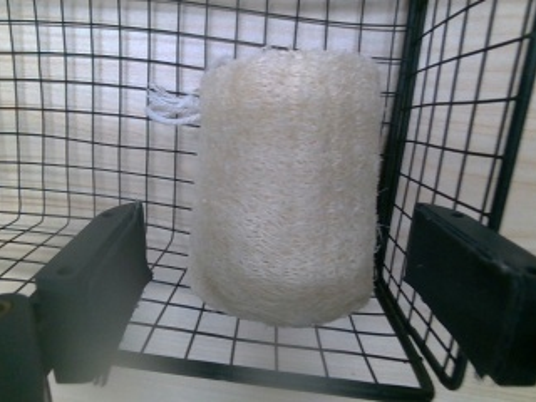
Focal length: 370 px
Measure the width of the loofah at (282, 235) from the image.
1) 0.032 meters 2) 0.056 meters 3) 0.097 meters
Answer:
2
